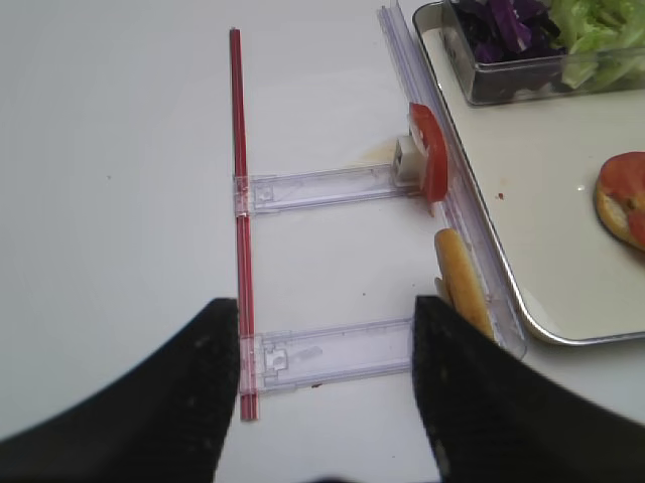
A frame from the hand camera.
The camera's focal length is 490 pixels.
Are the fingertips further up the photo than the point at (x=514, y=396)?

Yes.

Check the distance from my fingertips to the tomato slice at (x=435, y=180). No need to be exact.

Distance is 26 centimetres.

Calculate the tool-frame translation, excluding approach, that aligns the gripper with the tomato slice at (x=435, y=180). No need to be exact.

Shift 8 centimetres right and 4 centimetres down.

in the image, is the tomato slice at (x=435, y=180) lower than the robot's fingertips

No.

